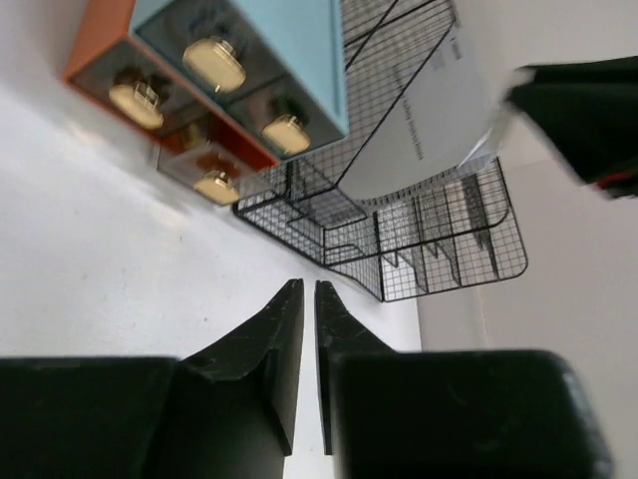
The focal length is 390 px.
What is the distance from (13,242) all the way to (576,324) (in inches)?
33.69

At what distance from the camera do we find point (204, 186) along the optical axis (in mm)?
331

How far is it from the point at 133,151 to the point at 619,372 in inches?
32.49

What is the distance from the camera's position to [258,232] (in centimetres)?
44.2

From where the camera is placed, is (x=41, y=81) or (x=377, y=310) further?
(x=377, y=310)

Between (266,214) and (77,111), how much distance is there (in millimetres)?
221

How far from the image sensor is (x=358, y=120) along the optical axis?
50.3 centimetres

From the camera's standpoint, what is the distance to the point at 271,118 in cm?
31.1

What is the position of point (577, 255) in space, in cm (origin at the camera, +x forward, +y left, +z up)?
(78.3, -51.9, -2.2)

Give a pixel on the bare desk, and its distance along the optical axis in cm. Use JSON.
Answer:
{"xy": [120, 259], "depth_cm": 28.5}

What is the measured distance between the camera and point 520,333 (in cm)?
78.3

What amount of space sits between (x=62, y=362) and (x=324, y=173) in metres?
0.483

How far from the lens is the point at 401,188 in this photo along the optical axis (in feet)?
1.610

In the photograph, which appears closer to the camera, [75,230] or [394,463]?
[394,463]

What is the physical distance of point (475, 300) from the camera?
856mm

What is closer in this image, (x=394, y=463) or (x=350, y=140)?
(x=394, y=463)

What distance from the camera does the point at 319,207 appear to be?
525 millimetres

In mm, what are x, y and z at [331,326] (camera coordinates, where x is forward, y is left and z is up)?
(95, -2, -20)
